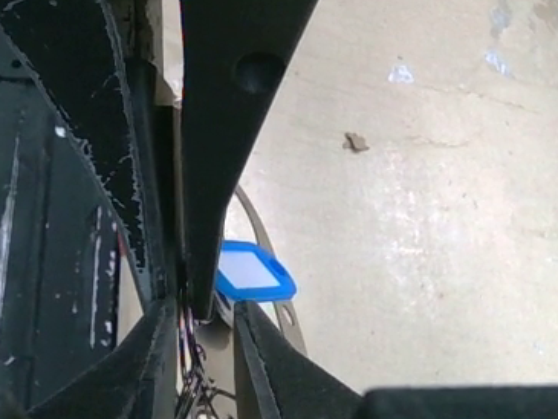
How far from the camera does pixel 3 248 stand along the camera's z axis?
1.178ft

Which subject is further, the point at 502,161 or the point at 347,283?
the point at 502,161

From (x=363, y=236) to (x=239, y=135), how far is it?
296 mm

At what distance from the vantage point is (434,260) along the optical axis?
0.406m

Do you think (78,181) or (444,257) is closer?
(78,181)

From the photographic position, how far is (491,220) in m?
0.422

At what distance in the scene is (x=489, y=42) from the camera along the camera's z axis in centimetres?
47.0

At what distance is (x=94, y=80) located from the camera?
0.340 feet

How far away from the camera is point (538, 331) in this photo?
1.320ft

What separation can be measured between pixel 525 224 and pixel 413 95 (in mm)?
106

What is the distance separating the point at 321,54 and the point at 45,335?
0.249 m

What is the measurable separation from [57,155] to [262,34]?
1.042ft

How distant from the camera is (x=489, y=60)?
1.524ft

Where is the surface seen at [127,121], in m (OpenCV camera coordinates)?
(-0.026, -0.015, 0.111)

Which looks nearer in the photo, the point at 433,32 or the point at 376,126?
the point at 376,126

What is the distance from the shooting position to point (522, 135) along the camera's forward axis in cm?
44.8

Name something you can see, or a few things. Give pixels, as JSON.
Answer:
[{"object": "flat grey metal D-shaped keyring", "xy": [294, 314]}]

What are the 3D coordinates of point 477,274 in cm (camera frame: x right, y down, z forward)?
(11.6, 3.8, 40.8)
